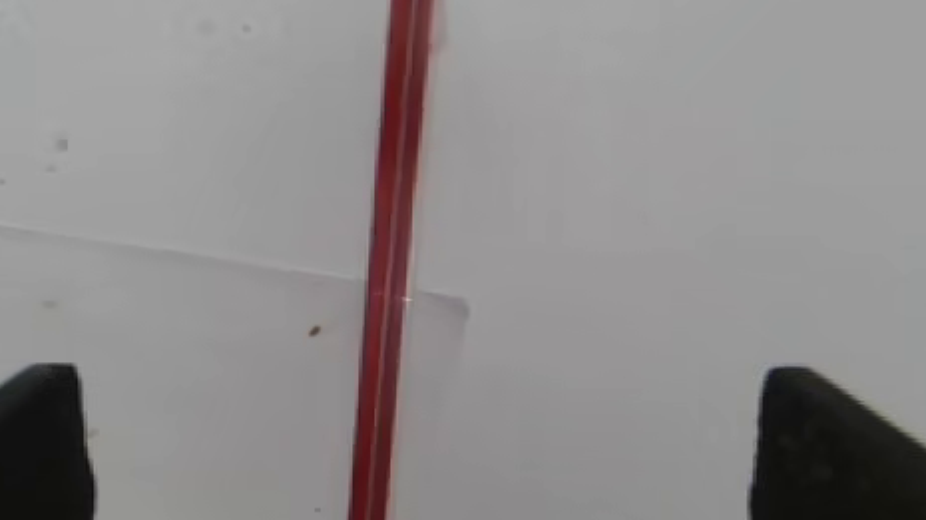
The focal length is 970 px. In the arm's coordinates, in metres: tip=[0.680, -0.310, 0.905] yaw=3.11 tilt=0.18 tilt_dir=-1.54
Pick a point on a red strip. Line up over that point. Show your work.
Red strip: at (395, 265)
Going straight down, the gripper lands at: (425, 197)
Gap right in the picture ≈ -0.008 m
Gap up in the picture ≈ -0.018 m
Picture right, in the arm's axes = (cos(yaw), sin(yaw)) = (cos(3.11), sin(3.11)) = (-1.000, 0.032)
Picture up, in the arm's axes = (-sin(yaw), cos(yaw)) = (-0.032, -1.000)
Move = gap right × picture right + gap up × picture up = -0.008 × (-1.000, 0.032) + (-0.018) × (-0.032, -1.000) = (0.009, 0.018) m
New position = tip + move = (0.680, -0.310) + (0.009, 0.018) = (0.689, -0.292) m
Distance to move = √(0.009² + 0.018²) = 0.02012 m
Lined up to begin with (within 0.02 m)? 0.02012 ≥ 0.02, so no
